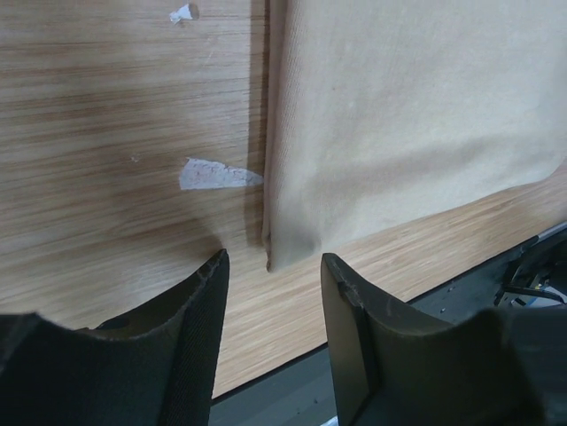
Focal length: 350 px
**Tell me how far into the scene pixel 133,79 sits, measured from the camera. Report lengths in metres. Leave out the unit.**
0.100

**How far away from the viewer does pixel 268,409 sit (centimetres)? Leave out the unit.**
23.9

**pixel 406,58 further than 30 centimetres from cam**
no

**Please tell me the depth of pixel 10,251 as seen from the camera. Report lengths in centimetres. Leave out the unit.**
10.6

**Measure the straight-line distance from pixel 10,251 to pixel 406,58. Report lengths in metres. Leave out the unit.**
0.157

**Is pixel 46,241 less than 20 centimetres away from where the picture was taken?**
yes

